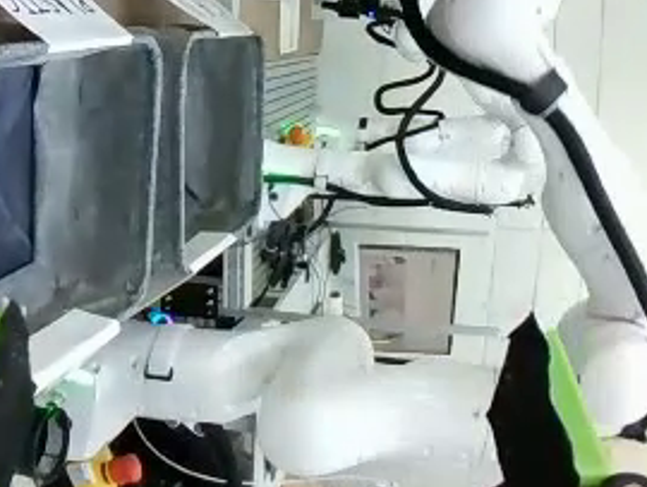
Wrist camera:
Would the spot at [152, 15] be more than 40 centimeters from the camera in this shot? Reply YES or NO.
YES.
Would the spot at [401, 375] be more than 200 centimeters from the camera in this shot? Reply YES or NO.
NO.
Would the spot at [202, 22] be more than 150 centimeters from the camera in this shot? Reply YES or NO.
NO.
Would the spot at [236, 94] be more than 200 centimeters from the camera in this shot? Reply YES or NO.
NO.
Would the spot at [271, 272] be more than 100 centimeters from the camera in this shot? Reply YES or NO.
YES.
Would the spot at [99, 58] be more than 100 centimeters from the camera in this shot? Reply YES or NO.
NO.
